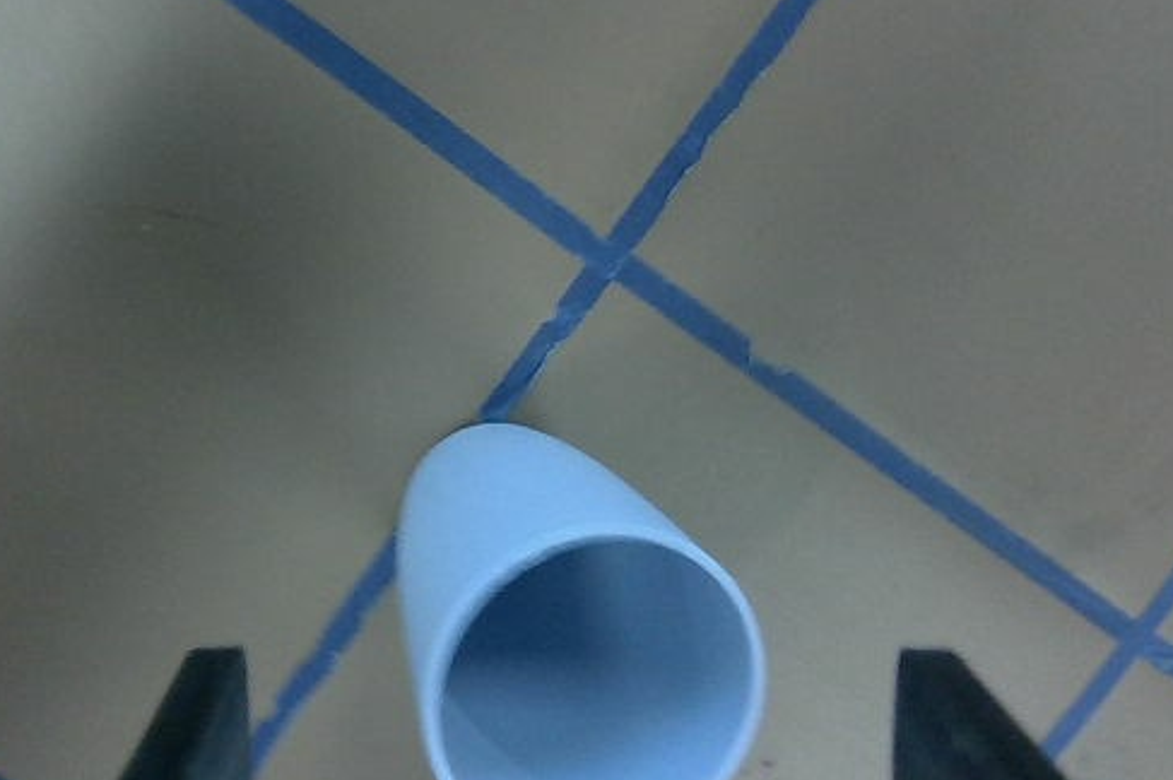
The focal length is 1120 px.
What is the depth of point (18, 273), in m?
0.307
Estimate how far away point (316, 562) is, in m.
0.338
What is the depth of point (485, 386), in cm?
33.6
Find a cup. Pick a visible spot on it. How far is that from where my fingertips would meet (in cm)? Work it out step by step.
Where the fingertips would meet: pixel (562, 684), depth ≈ 16.0 cm
Cup: pixel (584, 651), depth ≈ 31.2 cm
Ahead = object depth - fingertip depth = 31.2 - 16.0 = 15.2 cm
Right of the fingertips ≈ 1.8 cm
Down from the fingertips ≈ 4.5 cm
Total distance = √(ahead² + right² + down²) = √(15.2² + 1.8² + 4.5²) = 16.0 cm
